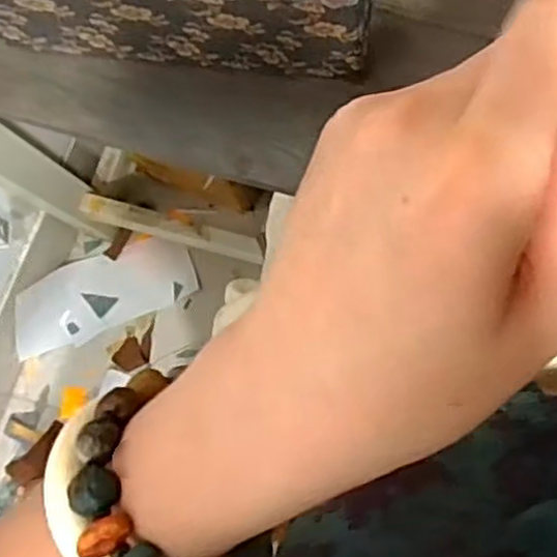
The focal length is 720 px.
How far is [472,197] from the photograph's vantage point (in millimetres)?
136

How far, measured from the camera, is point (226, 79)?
42.5 centimetres

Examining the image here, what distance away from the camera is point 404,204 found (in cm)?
14.4

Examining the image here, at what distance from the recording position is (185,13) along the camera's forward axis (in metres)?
0.369

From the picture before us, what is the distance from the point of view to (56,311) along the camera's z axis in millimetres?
1163

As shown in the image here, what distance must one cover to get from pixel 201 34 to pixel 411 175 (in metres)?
0.279

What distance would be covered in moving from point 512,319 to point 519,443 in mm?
230

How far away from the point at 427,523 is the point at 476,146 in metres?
0.190

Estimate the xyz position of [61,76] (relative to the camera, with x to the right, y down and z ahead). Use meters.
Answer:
(-0.126, -0.122, 0.445)

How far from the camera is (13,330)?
1118mm

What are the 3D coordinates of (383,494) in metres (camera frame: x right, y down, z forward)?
(0.045, 0.088, 0.301)

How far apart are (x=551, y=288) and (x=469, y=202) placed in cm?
3.9

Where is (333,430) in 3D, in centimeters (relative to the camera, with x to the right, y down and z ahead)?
(1.3, 3.4, 16.7)

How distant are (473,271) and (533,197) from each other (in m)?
0.019

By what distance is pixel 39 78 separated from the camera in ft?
1.466

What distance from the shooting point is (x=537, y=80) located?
0.135 m

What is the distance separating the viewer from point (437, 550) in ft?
0.852
